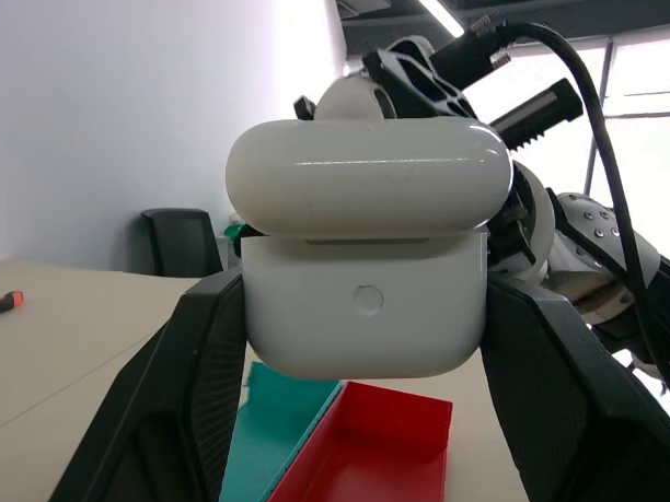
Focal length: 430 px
the white case near x=365, y=307 z distance from camera - 8.6 centimeters
pixel x=355, y=201 camera distance - 7.4 centimeters
line length the white case near x=365, y=307 to the lid near x=365, y=177 - 2.7 centimeters
nearer item, pixel x=631, y=328 vs the lid near x=365, y=177 - the lid near x=365, y=177
